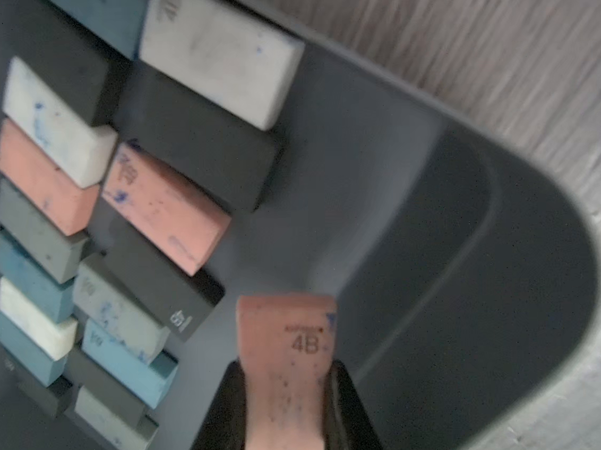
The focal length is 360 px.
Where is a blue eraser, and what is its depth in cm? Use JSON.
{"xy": [146, 378], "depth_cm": 16.0}
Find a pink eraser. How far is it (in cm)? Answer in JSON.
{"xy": [26, 166], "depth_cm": 14.4}
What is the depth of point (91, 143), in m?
0.127
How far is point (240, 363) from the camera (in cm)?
8.8
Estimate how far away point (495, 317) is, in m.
0.083
